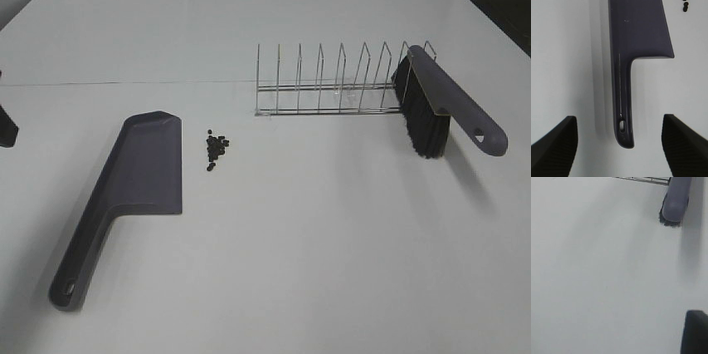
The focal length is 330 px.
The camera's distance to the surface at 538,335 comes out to 16 in.
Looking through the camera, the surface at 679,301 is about 18 in away.
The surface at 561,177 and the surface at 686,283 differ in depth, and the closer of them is the surface at 686,283.
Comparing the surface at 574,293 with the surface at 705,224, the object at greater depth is the surface at 705,224.
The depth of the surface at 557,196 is 23 in.
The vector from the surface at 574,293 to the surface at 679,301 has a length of 6 in.
